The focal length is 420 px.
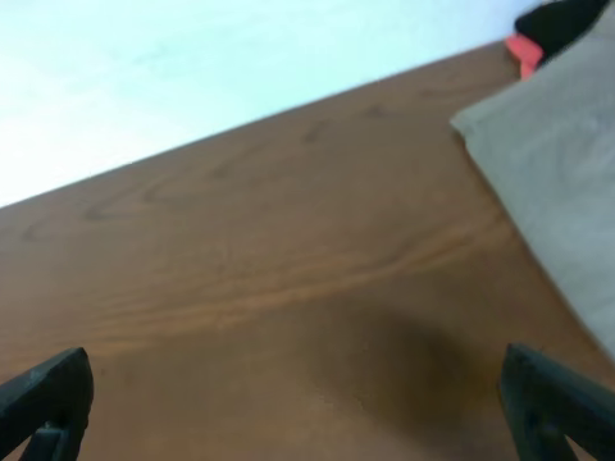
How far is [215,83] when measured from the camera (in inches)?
21.99

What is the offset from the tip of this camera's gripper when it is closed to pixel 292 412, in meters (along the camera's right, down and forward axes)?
(-0.008, 0.106, 0.225)

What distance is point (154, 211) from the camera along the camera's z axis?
0.541 metres

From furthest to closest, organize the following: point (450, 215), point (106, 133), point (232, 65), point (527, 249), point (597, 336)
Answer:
point (106, 133)
point (232, 65)
point (450, 215)
point (527, 249)
point (597, 336)

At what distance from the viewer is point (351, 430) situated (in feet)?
0.987

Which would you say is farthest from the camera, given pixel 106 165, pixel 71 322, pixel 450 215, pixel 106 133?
pixel 106 165

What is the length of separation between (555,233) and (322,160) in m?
0.271

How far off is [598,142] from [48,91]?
24.73 inches

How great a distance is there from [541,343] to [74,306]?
0.461 metres

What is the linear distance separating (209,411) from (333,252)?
0.183 metres

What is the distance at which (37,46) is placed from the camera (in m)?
0.497

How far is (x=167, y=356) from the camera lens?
15.14 inches

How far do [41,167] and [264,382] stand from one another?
510 millimetres

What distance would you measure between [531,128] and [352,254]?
212mm

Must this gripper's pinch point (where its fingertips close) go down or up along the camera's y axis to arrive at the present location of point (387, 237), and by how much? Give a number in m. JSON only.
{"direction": "up", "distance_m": 0.028}

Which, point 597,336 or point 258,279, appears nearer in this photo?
point 597,336

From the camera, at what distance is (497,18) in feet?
1.809

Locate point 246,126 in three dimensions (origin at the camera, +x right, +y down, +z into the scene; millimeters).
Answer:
(-91, -156, 618)

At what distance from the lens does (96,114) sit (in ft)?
1.859

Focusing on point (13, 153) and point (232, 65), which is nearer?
point (232, 65)

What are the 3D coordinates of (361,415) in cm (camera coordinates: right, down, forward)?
(4.0, 13.6, 30.6)

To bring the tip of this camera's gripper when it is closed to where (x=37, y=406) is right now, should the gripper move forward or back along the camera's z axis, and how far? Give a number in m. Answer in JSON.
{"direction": "back", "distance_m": 0.018}

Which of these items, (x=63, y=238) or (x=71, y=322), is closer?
(x=71, y=322)

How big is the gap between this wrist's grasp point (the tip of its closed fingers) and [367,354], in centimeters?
25.6

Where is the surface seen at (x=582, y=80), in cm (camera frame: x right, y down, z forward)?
(27.4, -15.0, 42.0)

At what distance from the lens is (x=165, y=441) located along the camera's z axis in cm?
33.1

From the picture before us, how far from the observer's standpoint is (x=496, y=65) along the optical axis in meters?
0.553
